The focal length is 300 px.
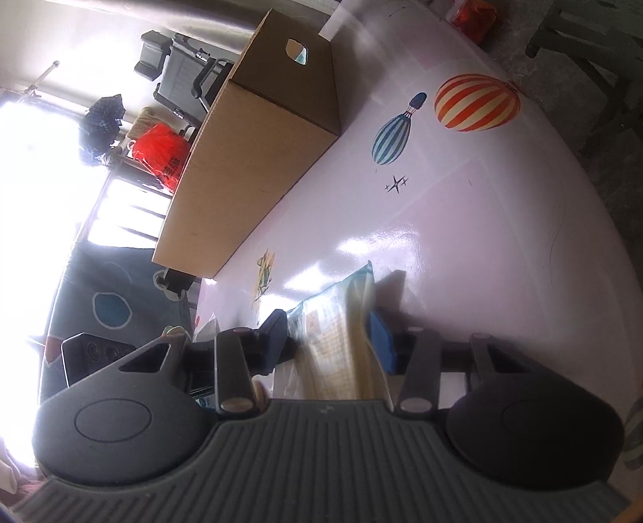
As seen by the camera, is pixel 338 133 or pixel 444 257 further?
pixel 338 133

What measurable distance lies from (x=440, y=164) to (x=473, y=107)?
46 millimetres

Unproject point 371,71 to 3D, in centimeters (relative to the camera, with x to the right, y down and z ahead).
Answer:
(5.3, -20.4, 28.0)

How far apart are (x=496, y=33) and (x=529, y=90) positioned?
0.334 metres

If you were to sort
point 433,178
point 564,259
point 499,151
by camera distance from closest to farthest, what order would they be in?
point 564,259
point 499,151
point 433,178

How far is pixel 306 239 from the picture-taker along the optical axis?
297 millimetres

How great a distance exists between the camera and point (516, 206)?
12.7cm

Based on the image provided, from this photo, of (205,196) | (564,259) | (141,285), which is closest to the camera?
(564,259)

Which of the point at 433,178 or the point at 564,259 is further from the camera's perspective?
the point at 433,178

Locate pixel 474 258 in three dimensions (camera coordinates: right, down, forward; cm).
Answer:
(7.9, -0.1, 14.3)

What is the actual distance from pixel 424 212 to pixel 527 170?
71 millimetres

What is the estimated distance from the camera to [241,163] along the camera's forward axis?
1.020 feet

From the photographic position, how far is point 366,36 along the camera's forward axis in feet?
1.032

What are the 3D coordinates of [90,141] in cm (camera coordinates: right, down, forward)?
(-122.9, -62.1, 117.2)

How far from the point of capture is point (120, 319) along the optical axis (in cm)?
133.0

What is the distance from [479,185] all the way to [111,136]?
5.966 ft

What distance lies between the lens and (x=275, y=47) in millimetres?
293

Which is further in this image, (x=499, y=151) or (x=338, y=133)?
(x=338, y=133)

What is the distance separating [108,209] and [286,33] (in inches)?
71.05

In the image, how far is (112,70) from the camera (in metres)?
1.401

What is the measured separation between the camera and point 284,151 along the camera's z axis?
30.3 cm

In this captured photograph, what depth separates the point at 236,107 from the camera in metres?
0.249

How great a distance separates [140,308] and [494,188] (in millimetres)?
1690
